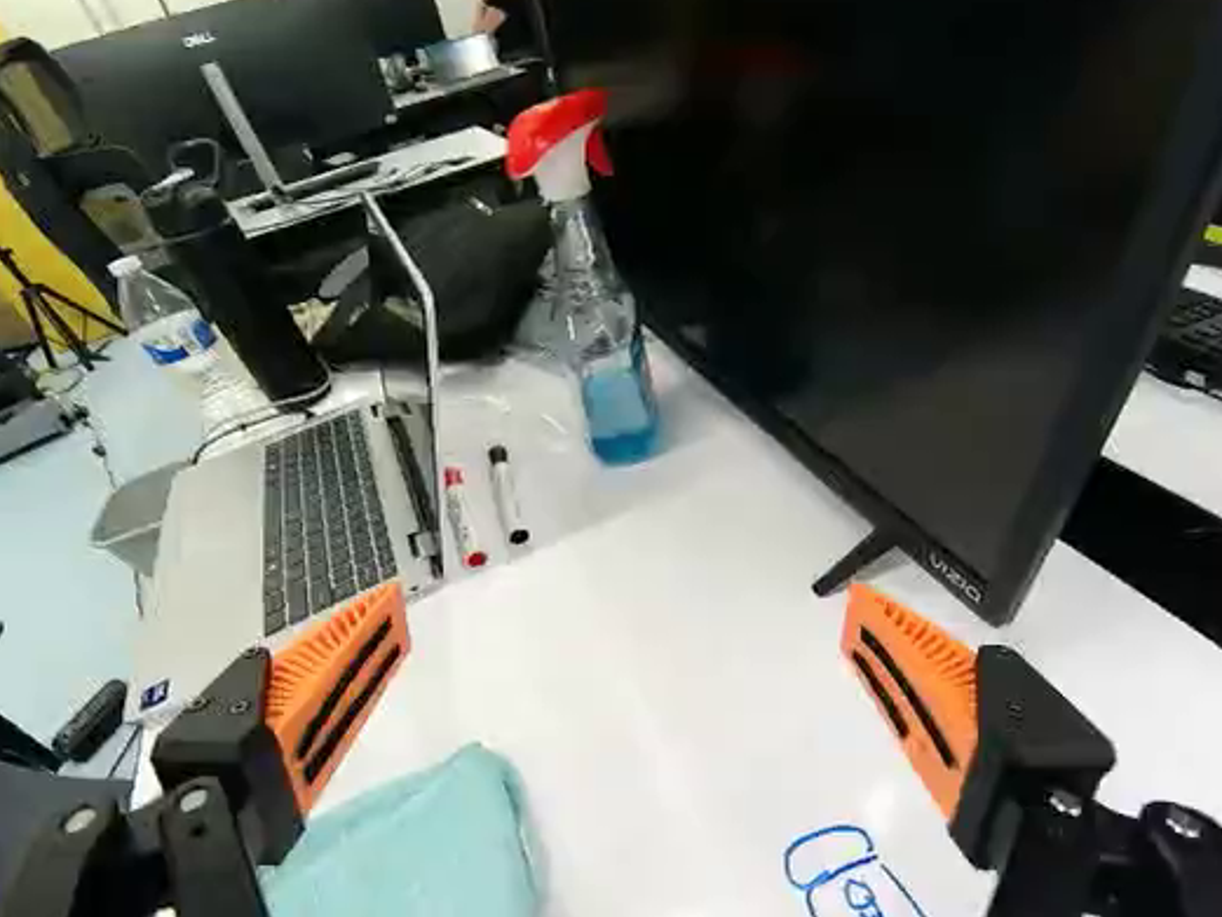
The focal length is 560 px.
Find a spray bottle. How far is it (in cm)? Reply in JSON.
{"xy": [554, 137], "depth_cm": 35.8}
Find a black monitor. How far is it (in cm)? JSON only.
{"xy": [925, 125], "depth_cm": 20.3}
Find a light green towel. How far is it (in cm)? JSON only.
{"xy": [402, 899], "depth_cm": 26.6}
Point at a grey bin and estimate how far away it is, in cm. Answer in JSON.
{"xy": [127, 528], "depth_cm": 128.2}
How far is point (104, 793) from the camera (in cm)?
51.1
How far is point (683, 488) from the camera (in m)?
0.462
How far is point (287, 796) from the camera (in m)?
0.120
